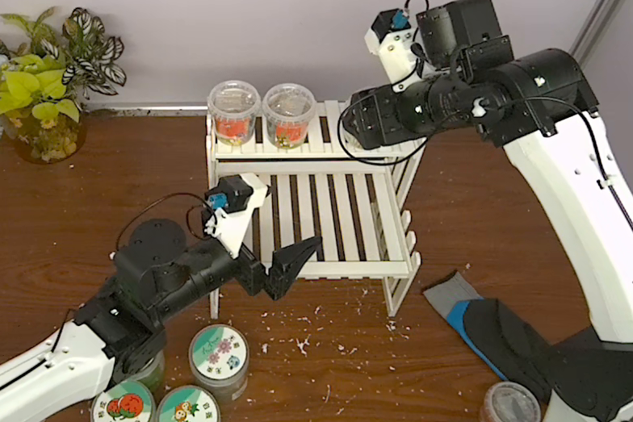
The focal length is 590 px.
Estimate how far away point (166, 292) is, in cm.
60.1
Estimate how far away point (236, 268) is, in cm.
65.7
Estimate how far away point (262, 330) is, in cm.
93.1
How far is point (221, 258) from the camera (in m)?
0.650
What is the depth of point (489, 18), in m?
0.533
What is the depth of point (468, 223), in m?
1.072
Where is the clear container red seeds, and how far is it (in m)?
(234, 104), 0.768 m
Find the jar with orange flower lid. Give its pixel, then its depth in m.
(189, 419), 0.760 m
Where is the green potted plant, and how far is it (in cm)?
(37, 86), 97.8 cm
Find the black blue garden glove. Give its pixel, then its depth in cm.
(488, 321), 92.3 cm
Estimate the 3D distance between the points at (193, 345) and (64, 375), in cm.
31.5
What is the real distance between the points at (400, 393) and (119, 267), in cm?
52.5
